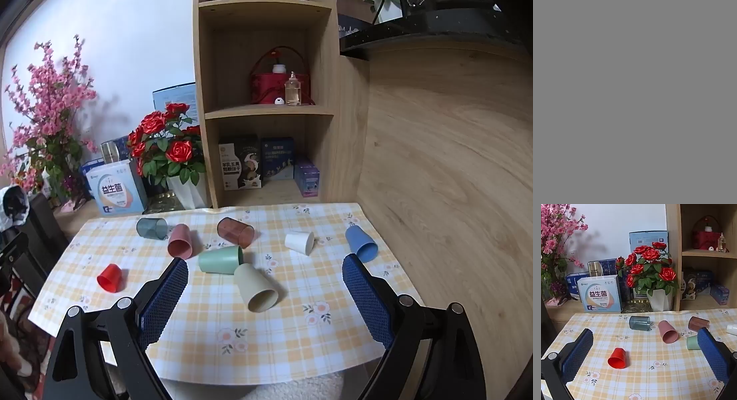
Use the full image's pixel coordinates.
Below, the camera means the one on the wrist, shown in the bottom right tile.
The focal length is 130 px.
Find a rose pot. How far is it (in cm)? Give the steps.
Location: (660, 299)
Opposite edges: (649, 301), (672, 299)
Apparent span = √((672 − 649)² + (301 − 299)²) = 23 px
Real span ≈ 13.8 cm
Depth = focal length × real span ÷ apparent span = 130 × 13.8 ÷ 23 = 78.0 cm
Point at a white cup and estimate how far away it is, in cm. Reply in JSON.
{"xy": [733, 329], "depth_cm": 49.6}
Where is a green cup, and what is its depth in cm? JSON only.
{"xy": [692, 342], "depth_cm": 45.9}
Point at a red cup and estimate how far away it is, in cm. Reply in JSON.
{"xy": [617, 358], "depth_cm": 43.2}
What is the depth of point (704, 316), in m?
0.685
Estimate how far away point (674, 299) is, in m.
0.743
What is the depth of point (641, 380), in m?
0.368
